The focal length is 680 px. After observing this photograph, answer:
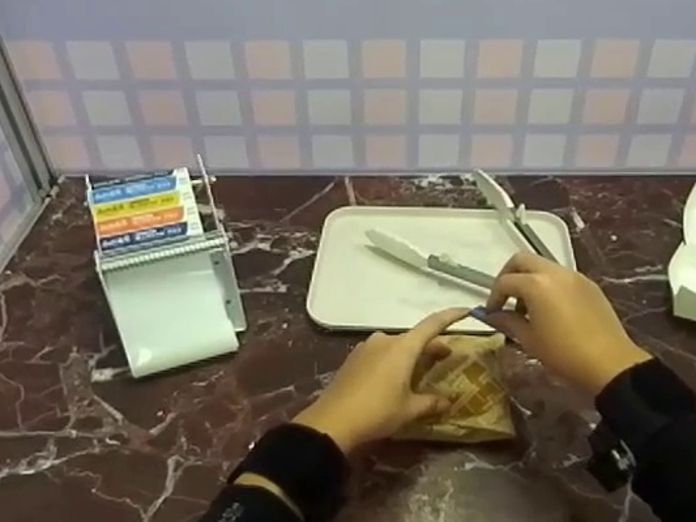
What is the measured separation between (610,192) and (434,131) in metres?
0.265

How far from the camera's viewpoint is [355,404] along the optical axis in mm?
531

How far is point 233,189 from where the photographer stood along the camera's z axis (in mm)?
991

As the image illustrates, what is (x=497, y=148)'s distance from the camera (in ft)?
3.303

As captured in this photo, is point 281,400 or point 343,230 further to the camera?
point 343,230

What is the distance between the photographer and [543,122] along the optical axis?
0.974 meters

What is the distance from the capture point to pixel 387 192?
37.60 inches

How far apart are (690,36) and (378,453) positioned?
0.687 m

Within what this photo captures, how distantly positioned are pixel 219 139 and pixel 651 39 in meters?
0.612

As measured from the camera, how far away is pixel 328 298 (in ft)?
2.541

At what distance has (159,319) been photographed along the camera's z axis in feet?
2.309

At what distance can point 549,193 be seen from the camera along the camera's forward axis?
931mm

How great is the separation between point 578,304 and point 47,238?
26.79 inches

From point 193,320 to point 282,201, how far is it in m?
0.287

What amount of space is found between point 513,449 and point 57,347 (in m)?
0.488

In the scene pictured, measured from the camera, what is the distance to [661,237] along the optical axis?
0.852 meters

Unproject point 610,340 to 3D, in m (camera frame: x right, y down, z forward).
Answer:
(0.205, 0.062, 0.515)

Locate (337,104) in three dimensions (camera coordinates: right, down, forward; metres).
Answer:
(-0.012, -0.220, 0.976)

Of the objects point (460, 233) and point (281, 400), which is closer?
point (281, 400)

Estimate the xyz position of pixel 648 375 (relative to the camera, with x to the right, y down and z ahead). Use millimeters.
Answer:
(220, 83, 480)
